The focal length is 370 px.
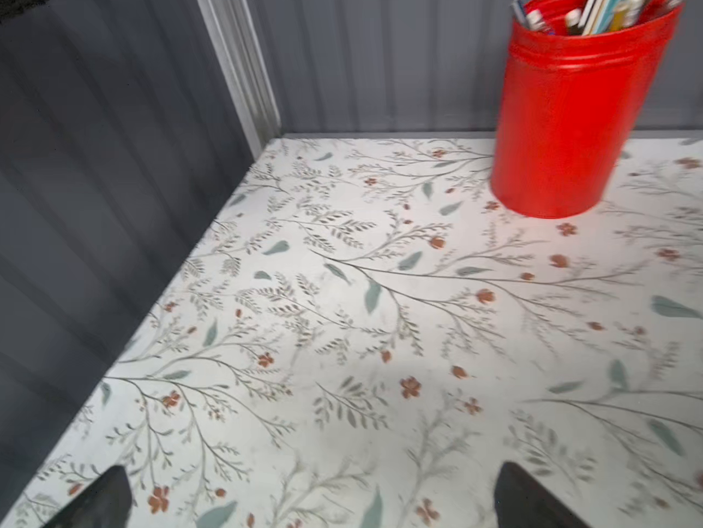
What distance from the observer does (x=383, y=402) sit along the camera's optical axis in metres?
0.29

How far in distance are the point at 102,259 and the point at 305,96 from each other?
366mm

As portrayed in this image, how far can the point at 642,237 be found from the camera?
14.00 inches

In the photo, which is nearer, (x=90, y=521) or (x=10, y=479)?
(x=90, y=521)

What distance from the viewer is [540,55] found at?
0.984ft

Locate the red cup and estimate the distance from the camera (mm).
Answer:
(574, 118), 317 mm

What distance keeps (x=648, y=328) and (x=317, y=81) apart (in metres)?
0.47

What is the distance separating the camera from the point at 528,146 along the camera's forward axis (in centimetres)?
34.8

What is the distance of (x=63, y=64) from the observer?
314 mm

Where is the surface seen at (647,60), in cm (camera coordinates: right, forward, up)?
(20.9, 29.4, 13.6)

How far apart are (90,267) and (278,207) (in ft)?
0.72

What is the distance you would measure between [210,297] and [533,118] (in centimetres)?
34.1

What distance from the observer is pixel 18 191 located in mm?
287

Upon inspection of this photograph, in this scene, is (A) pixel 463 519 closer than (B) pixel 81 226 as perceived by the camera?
Yes

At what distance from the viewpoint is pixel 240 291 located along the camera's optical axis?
0.38 metres

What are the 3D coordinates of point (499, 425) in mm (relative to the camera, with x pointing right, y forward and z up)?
(101, 267, -106)

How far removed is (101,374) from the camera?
37.0cm

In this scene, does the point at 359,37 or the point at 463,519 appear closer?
the point at 463,519
